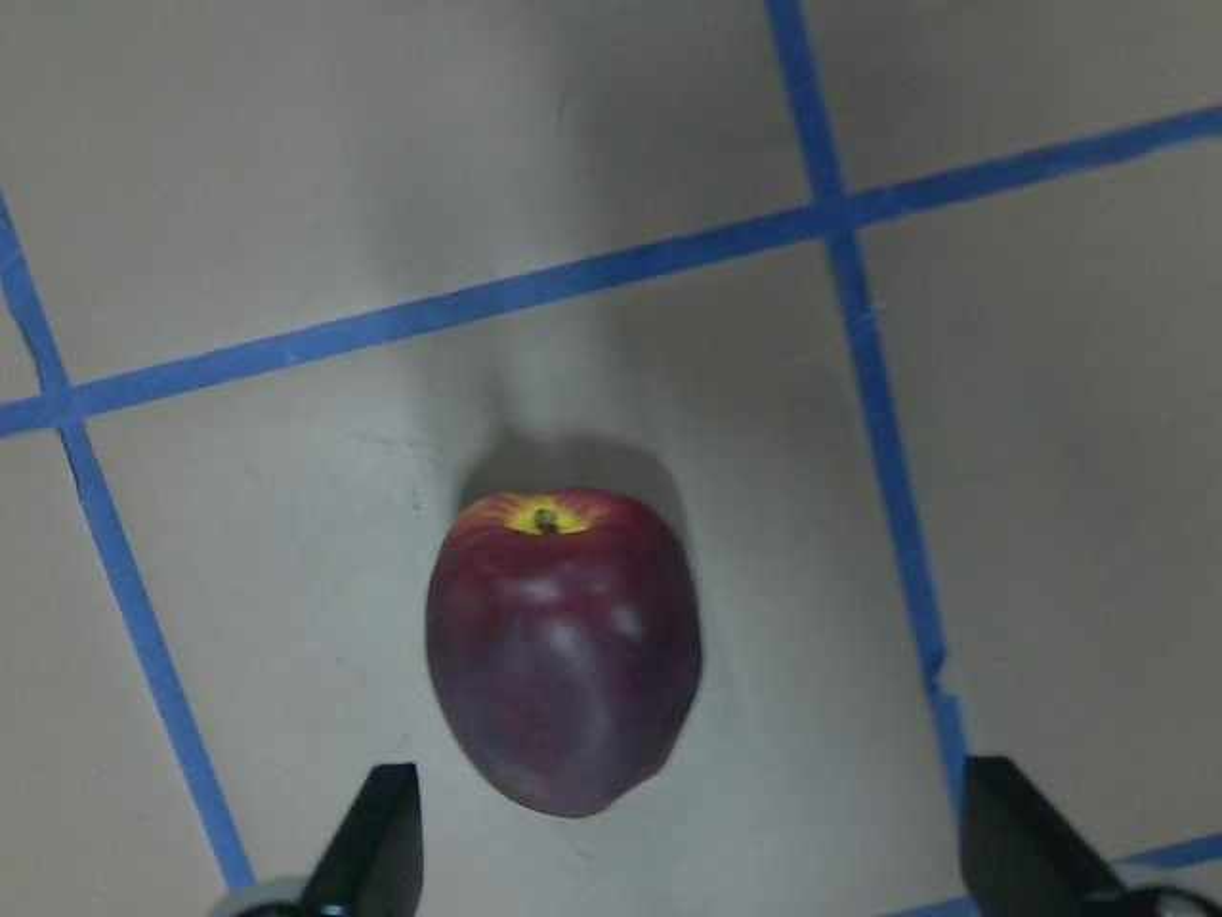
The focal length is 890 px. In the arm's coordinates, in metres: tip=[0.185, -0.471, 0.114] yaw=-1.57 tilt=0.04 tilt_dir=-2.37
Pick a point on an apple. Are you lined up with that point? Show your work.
Apple: pixel (564, 652)
Going straight down, the gripper lands at: (657, 642)
Gap right in the picture: about -0.024 m
Gap up in the picture: about -0.001 m
Picture right, in the arm's axes = (cos(yaw), sin(yaw)) = (cos(-1.57), sin(-1.57)) = (0.001, -1.000)
Picture up, in the arm's axes = (-sin(yaw), cos(yaw)) = (1.000, 0.001)
Move = gap right * picture right + gap up * picture up = -0.024 * (0.001, -1.000) + (-0.001) * (1.000, 0.001) = (-0.001, 0.024) m
New position = tip + move = (0.185, -0.471) + (-0.001, 0.024) = (0.184, -0.447) m
Distance to move = sqrt((-0.001)^2 + 0.024^2) = 0.024 m
Lined up (within 0.02 m)? 0.024 >= 0.02, so no
